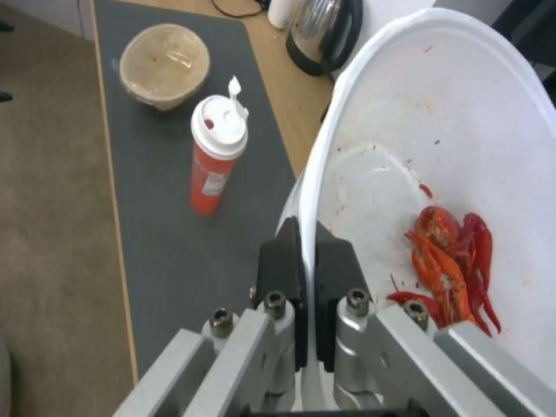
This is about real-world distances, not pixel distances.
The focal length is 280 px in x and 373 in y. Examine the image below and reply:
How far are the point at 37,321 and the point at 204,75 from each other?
1004 millimetres

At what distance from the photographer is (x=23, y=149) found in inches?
48.99

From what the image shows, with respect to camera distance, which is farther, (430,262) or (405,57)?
(430,262)

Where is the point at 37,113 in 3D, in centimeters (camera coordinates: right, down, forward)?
(-115.1, -34.8, 132.9)

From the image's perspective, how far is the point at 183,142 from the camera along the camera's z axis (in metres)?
0.630

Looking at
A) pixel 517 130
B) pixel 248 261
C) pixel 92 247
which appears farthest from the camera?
pixel 92 247

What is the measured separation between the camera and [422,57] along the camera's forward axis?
17.5 cm

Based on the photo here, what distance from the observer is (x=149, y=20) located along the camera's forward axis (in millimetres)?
725

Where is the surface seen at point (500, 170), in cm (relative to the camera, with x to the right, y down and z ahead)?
(16.8, -2.3, 21.1)

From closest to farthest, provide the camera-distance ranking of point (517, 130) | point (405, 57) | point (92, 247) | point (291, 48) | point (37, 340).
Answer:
point (405, 57), point (517, 130), point (291, 48), point (37, 340), point (92, 247)

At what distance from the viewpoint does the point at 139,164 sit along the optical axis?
0.567 m

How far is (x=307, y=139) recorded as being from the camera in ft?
2.637

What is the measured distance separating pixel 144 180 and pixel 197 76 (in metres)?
0.220

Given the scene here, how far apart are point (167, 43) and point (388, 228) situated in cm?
63.3

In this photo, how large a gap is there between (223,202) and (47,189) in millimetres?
1085

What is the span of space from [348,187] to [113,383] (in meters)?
1.215

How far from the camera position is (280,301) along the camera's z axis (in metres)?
0.088

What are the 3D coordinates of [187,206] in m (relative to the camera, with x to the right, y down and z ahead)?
(-0.187, -0.005, 0.576)

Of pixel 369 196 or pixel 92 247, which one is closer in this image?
pixel 369 196

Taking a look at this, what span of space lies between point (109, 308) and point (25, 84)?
37.45 inches

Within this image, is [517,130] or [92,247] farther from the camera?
[92,247]

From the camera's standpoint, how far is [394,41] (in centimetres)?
15.3

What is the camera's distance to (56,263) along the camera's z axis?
1137mm
